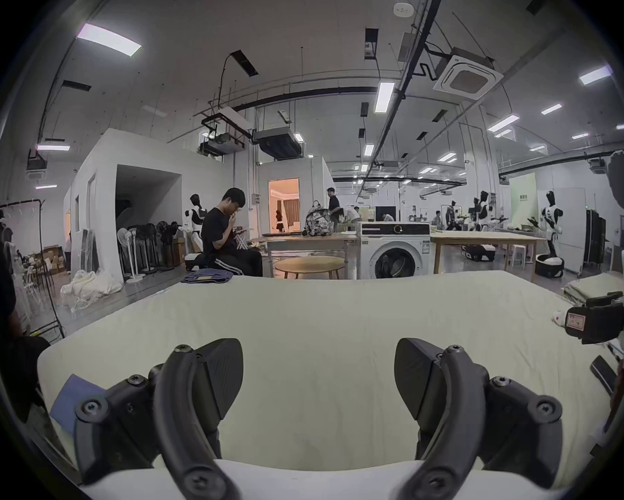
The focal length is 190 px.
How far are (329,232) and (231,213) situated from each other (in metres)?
0.986

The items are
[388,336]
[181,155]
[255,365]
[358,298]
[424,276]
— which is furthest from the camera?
[181,155]

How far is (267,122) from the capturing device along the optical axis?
20.022ft

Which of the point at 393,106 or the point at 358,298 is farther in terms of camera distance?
the point at 393,106

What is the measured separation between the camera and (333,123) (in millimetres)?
6987

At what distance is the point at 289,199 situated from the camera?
6.786m

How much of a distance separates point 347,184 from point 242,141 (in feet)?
15.459

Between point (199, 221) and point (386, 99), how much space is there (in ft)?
15.086

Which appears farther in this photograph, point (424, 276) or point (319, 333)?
point (424, 276)

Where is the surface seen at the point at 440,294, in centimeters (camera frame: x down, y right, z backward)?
(19.0, 54.3, -67.6)

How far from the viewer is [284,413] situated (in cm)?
25.1

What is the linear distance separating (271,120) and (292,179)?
8.922ft

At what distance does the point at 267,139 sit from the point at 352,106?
368.1 centimetres

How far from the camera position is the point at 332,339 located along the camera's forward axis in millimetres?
479

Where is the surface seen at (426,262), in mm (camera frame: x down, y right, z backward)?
(99, 948, -1407)

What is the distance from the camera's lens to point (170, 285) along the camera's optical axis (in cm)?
267.2

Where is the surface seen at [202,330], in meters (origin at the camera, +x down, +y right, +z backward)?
(0.245, -0.339, -0.494)

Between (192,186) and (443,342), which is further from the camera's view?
(192,186)

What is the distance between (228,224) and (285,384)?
1.717 meters

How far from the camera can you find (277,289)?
0.870m

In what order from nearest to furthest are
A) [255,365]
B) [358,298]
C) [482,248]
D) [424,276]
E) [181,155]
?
[255,365] < [358,298] < [424,276] < [482,248] < [181,155]

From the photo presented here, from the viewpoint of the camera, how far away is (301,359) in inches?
15.82

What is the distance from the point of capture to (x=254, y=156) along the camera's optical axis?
6.102m
